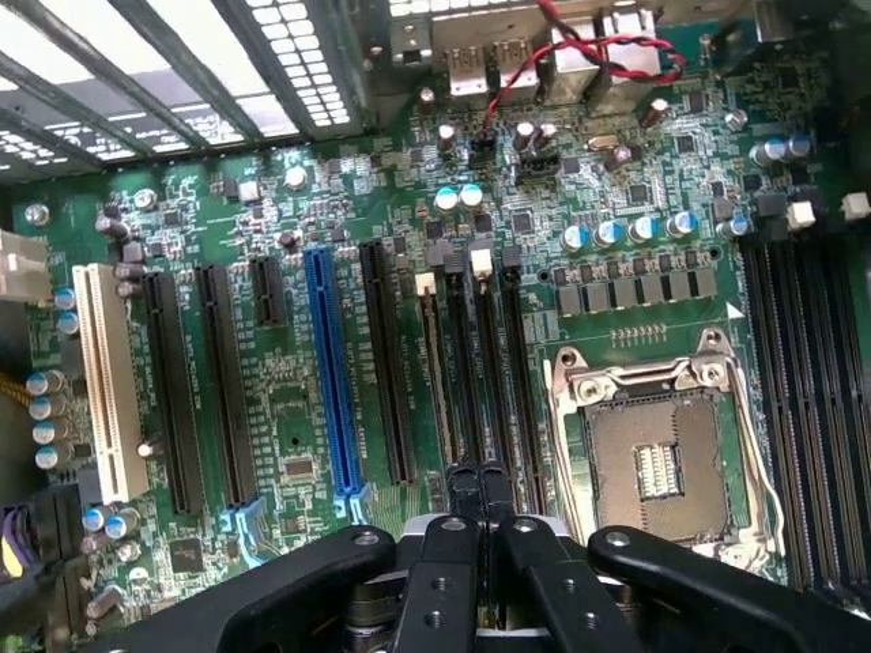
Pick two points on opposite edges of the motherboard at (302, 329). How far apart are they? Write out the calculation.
Physical size ≈ 27.7 cm
Endpoints: (32, 346), (749, 302)
Size in the image = √((749 − 32)² + (346 − 302)²) = 718 px
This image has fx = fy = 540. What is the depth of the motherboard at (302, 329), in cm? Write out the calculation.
Depth = focal length × physical size ÷ size in the image = 540 × 27.7 ÷ 718 = 20.8 cm
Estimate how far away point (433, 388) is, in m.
0.20
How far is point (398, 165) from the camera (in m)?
0.20
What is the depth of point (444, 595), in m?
0.08
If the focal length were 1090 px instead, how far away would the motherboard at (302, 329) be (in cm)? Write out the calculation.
Depth = focal length × physical size ÷ size in the image = 1090 × 27.7 ÷ 718 = 42.1 cm
